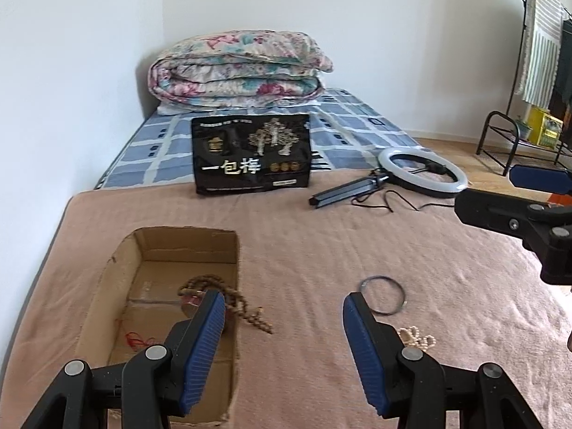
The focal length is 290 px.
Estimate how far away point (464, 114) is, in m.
1.771
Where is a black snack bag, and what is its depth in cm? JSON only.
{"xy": [238, 152], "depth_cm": 53.5}
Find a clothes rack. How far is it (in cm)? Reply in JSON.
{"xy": [509, 131], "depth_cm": 155.3}
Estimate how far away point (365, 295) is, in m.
0.382
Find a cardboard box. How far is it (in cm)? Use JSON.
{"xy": [142, 278], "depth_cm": 37.8}
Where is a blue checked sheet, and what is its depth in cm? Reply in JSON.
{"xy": [349, 131], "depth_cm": 92.2}
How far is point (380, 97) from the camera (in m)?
1.644
